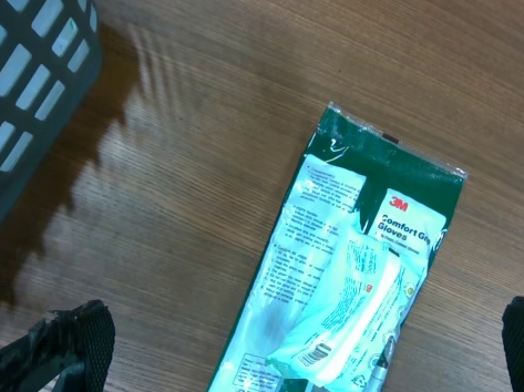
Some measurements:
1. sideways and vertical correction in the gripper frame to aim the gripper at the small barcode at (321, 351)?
4 mm to the right and 128 mm down
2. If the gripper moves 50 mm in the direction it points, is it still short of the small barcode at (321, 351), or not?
yes
